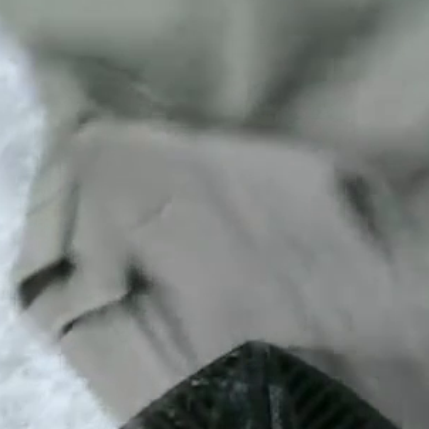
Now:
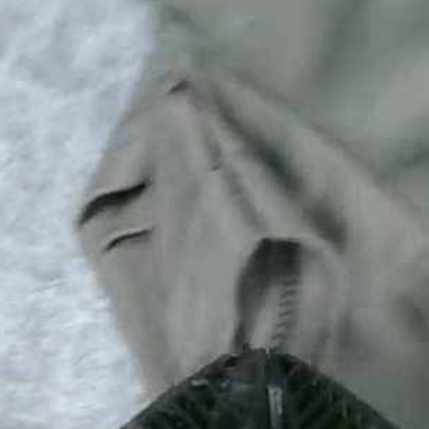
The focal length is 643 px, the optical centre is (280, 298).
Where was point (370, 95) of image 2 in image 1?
[340, 85]
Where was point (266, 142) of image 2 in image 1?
[218, 171]
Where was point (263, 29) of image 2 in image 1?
[180, 28]
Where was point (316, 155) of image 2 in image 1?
[284, 176]
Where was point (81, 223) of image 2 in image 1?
[27, 302]
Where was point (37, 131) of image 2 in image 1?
out of view
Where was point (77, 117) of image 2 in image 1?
out of view
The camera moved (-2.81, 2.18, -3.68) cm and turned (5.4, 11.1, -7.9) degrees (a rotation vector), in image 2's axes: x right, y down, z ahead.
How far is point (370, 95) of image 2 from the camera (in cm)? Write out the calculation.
Same point in image 1: (340, 85)
Lens distortion: small
Without the rotation = (340, 85) rotated by (-5.4, -11.1, 7.9) degrees = (239, 152)
Parallax in x = 239 − 370 = -131 px
Pixels from centre = 239 − 280 = -41 px
Depth = (focal length × move right − pixels from centre × move ahead) / parallax = (643 × (-2.81) − (-41) × (-3.68)) / (-131) = (-1806.83 − 150.88) / (-131) = -1957.71 / (-131) = 14.9 cm
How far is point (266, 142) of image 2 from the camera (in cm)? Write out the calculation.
Same point in image 1: (218, 171)
Lens distortion: small
Without the rotation = (218, 171) rotated by (-5.4, -11.1, 7.9) degrees = (105, 213)
Parallax in x = 105 − 266 = -161 px
Pixels from centre = 105 − 280 = -175 px
Depth = (focal length × move right − pixels from centre × move ahead) / parallax = (643 × (-2.81) − (-175) × (-3.68)) / (-161) = (-1806.83 − 644) / (-161) = -2450.83 / (-161) = 15.2 cm
